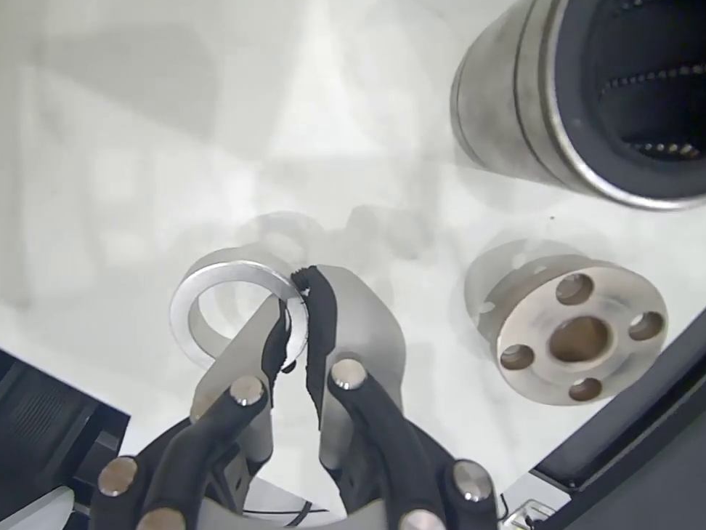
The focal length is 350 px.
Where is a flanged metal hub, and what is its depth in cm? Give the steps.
Pixel: (579, 342)
Opposite edges: (497, 365), (655, 288)
Span in the image = sqrt((655 - 497)**2 + (365 - 288)**2) = 176 px
True span ~ 5.6 cm
Depth = focal length * true span / span in the image = 350 * 5.6 / 176 = 11.1 cm
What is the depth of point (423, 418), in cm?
16.8
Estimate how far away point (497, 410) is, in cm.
15.8
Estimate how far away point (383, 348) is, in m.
0.099
